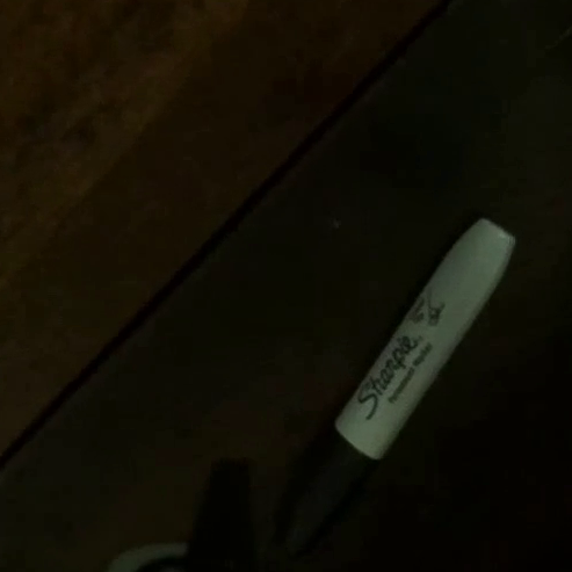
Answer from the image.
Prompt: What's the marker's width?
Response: 2 centimeters

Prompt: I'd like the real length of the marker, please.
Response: 14 centimeters

